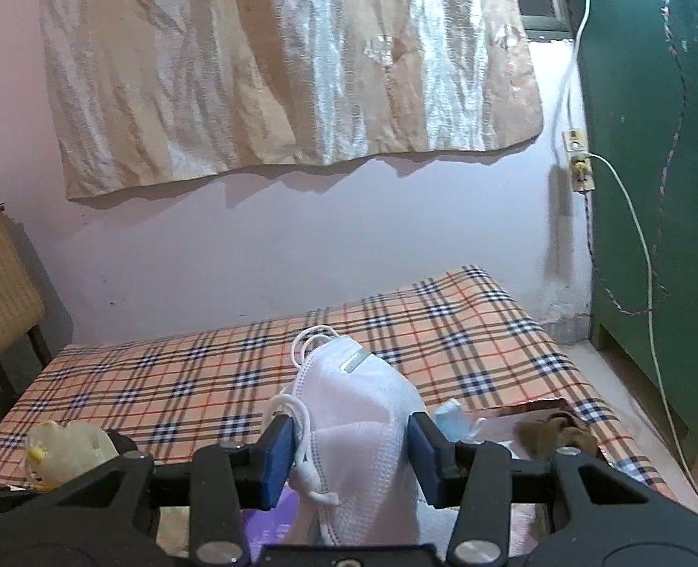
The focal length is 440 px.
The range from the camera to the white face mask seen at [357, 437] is 12.1 cm.
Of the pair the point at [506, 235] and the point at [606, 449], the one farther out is the point at [506, 235].
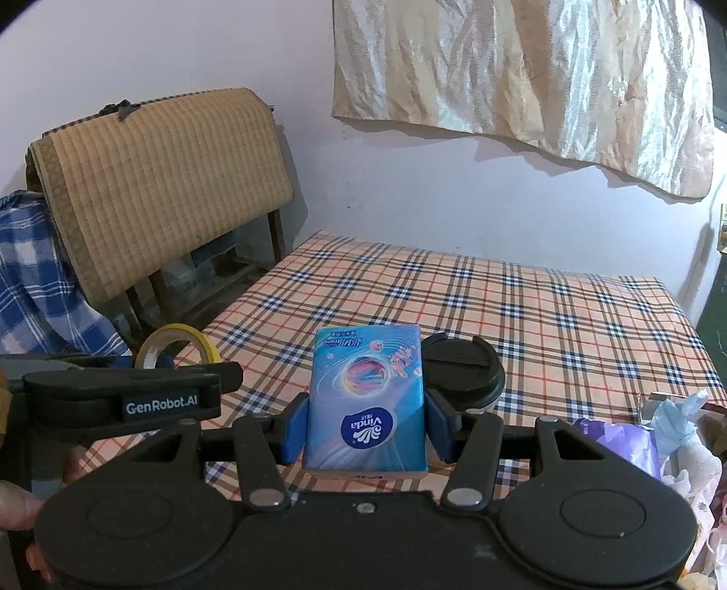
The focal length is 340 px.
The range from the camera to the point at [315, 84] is 93.1 cm.
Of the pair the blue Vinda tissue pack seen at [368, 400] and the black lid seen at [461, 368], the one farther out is the black lid.
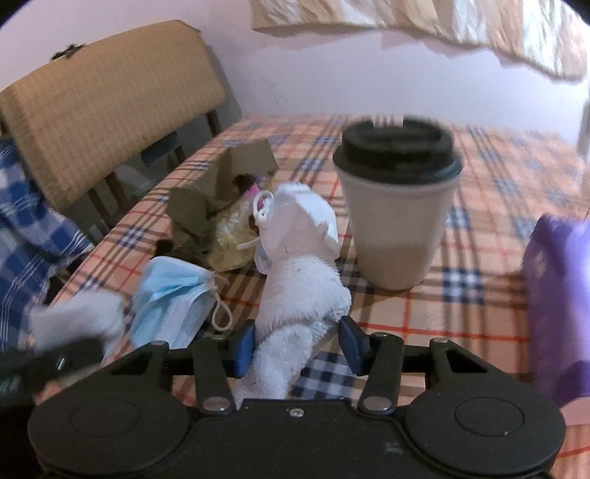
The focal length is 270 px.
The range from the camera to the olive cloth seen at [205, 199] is 22.6 cm.
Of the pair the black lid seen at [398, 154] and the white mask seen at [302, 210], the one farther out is the white mask.
